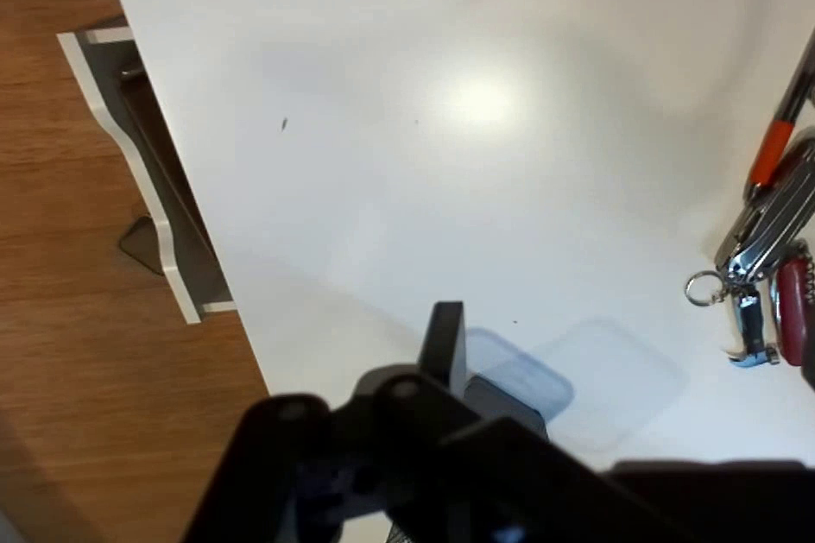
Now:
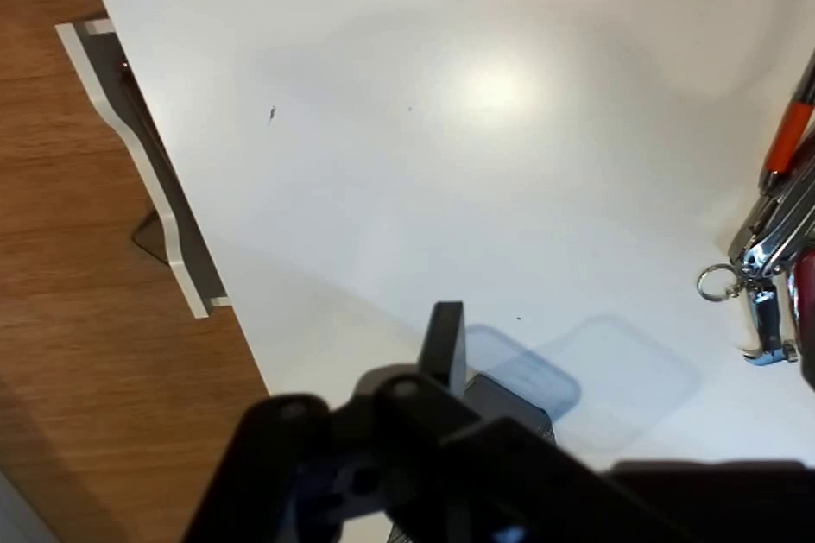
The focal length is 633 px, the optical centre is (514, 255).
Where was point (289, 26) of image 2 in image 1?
[302, 42]
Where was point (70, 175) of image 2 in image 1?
[56, 181]
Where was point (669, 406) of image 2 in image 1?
[657, 407]
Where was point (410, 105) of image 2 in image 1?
[416, 118]
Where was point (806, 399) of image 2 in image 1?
[795, 400]
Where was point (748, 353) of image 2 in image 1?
[733, 356]
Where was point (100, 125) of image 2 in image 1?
[90, 132]
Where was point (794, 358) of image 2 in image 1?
[776, 361]
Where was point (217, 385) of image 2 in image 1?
[201, 393]
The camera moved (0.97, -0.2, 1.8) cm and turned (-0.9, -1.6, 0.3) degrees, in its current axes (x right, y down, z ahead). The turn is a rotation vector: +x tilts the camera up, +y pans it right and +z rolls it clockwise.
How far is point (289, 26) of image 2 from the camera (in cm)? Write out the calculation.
Match in image 1: (302, 42)
Lens distortion: small
With the camera's turn undone = (302, 42) rotated by (0.9, 1.6, -0.3) degrees = (319, 34)
Parallax in x = 319 - 289 = 30 px
Pixels from centre = 319 - 514 = -195 px
Depth = (focal length × move right - pixels from centre × move ahead) / parallax = (633 × 0.97 - (-195) × 1.8) / 30 = (614.01 - (-351)) / 30 = 965.01 / 30 = 32.2 cm
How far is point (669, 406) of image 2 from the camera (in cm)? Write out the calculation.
Match in image 1: (657, 407)
Lens distortion: small
With the camera's turn undone = (657, 407) rotated by (0.9, 1.6, -0.3) degrees = (676, 397)
Parallax in y = 397 - 406 = -9 px, too small to triangulate
Estimated depth ≈ 44.7 cm
